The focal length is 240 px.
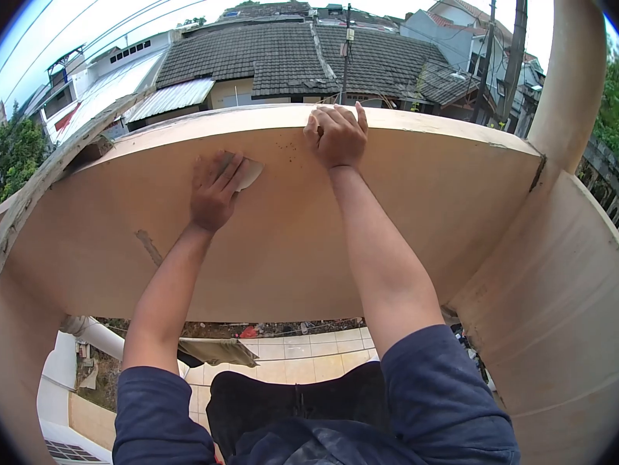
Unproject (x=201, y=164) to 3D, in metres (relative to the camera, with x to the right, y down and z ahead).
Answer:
(-0.210, -0.131, 0.416)

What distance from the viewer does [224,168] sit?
423 millimetres

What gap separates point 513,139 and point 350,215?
25.82 inches

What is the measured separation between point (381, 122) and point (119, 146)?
1.995 feet

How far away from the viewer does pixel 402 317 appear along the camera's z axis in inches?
9.54

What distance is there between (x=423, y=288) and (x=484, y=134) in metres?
0.526

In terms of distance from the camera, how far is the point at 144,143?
15.64 inches

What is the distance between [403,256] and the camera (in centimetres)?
27.9

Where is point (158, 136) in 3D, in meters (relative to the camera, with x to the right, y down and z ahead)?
(-0.337, -0.213, 0.417)

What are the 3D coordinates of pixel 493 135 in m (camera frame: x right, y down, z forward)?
(0.523, -0.276, 0.481)

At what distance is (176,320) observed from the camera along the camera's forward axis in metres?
0.311

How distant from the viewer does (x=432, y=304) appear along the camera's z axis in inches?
9.50

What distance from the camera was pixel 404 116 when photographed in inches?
18.76

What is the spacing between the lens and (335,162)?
414 millimetres

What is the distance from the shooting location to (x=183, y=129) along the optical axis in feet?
1.389
